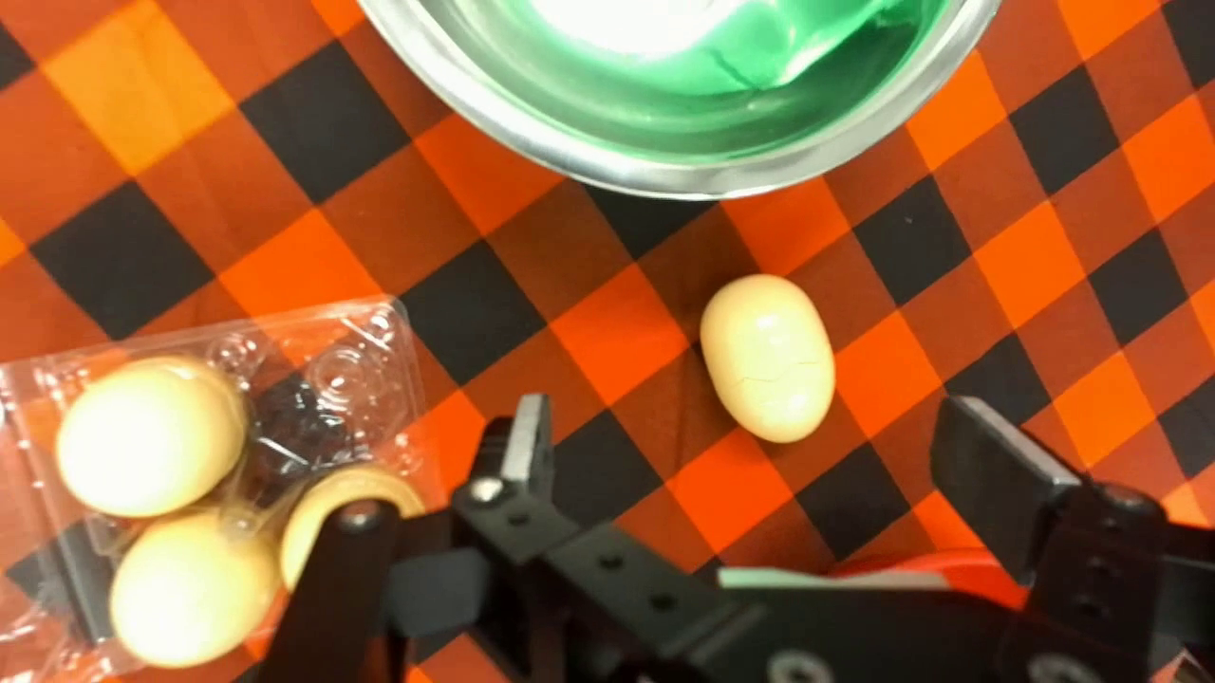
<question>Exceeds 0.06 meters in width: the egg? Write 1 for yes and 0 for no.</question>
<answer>0</answer>
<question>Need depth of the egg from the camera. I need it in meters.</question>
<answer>About 0.236 meters</answer>
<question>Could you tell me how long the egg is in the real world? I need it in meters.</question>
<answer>About 0.061 meters</answer>
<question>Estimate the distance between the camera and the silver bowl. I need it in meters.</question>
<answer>About 0.189 meters</answer>
